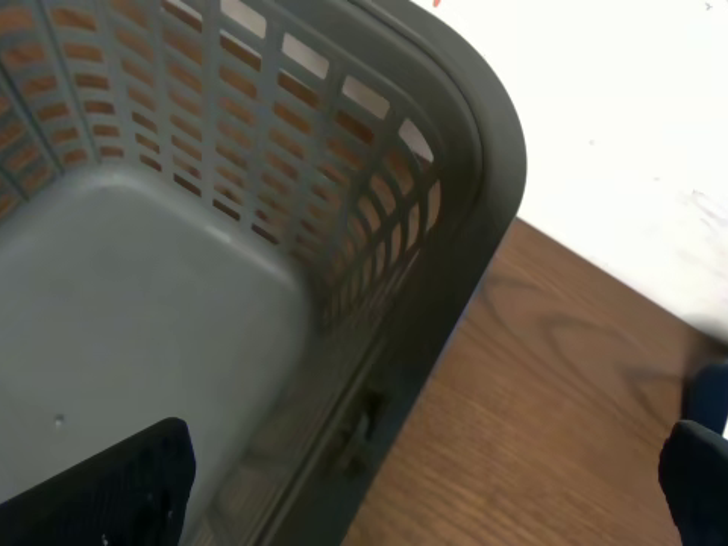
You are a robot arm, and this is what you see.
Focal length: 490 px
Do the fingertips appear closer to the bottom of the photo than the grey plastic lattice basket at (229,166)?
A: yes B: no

A

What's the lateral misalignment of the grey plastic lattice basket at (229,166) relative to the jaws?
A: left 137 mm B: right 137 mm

A

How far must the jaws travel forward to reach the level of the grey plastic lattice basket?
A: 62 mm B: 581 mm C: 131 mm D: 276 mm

D

